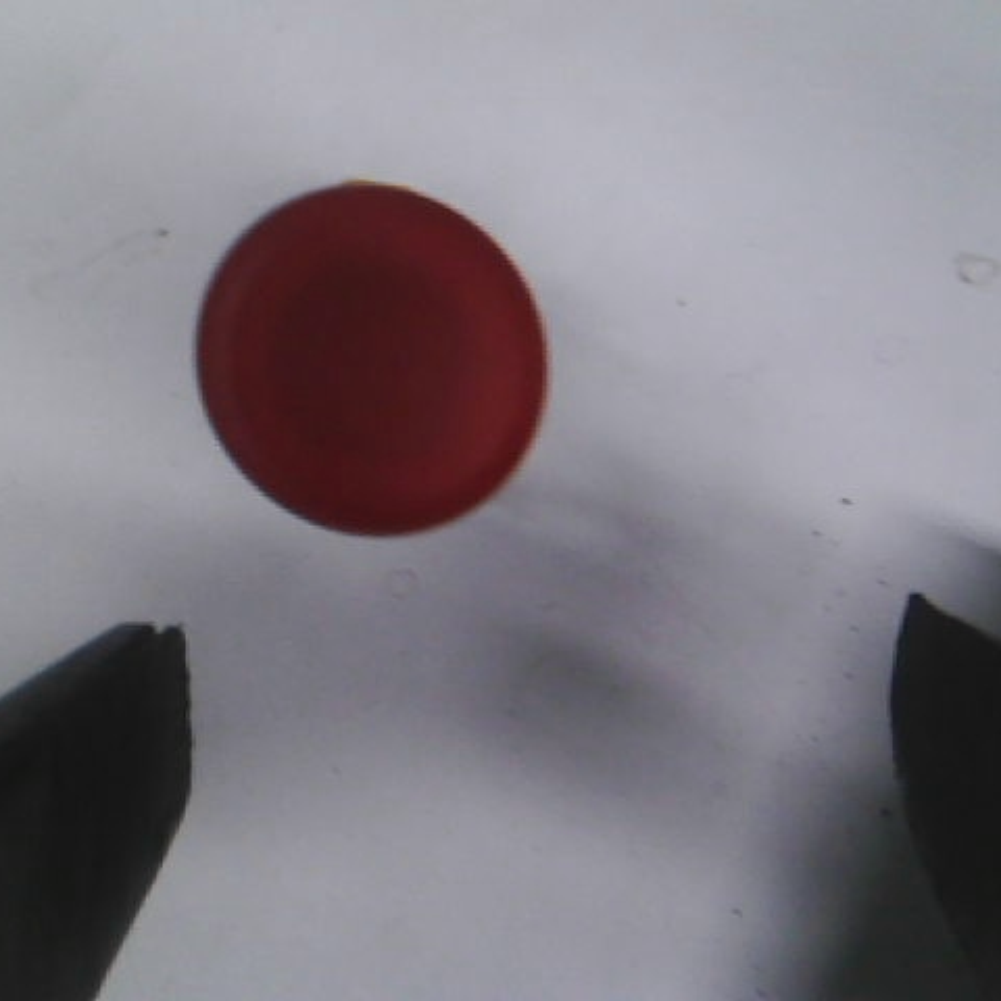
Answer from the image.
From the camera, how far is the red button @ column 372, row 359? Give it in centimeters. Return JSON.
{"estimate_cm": 10.9}

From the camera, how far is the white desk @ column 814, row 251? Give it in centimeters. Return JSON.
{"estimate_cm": 19.3}

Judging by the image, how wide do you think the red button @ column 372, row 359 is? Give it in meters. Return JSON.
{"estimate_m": 0.038}

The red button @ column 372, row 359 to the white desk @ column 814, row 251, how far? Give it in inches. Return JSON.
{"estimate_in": 4.4}

